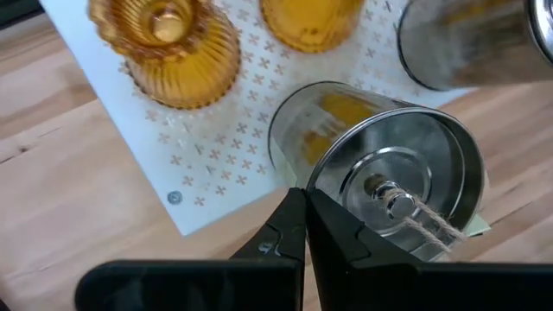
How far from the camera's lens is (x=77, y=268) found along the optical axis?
0.334 metres

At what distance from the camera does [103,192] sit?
12.79 inches

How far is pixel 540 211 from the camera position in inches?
18.26

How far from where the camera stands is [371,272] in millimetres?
47

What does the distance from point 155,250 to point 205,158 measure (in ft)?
0.739

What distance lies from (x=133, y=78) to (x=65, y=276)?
0.993ft

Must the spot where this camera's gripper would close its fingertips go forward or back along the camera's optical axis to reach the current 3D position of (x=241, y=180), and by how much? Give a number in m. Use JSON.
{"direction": "forward", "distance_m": 0.086}

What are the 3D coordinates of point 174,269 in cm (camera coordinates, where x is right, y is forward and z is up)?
(-1.3, 3.5, -1.4)

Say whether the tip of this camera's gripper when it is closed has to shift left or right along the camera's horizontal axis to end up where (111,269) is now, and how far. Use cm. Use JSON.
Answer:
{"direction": "left", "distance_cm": 3.1}

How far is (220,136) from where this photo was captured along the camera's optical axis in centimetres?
18.8

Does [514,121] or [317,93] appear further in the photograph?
[514,121]

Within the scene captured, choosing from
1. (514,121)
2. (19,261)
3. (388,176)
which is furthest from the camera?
(514,121)

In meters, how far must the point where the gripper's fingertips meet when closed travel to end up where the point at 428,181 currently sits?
0.054

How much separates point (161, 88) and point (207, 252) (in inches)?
10.37

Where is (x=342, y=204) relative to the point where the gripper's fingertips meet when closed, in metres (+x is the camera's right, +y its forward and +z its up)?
(0.015, 0.001, 0.001)

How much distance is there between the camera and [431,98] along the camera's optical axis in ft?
0.699

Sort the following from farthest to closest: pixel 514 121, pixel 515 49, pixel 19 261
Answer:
1. pixel 514 121
2. pixel 19 261
3. pixel 515 49

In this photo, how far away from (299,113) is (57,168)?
30.8 cm

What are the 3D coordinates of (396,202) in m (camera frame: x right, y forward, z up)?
(0.044, 0.103, -0.017)

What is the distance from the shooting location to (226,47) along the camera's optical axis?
0.510 ft

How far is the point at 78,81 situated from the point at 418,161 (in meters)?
0.341

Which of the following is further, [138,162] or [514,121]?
[514,121]

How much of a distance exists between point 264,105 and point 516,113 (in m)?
0.436

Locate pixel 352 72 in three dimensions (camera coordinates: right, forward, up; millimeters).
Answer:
(53, 197, 60)

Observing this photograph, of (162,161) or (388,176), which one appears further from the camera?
(162,161)

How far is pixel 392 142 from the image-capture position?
4.21 inches

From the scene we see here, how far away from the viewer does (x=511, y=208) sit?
45.1 cm
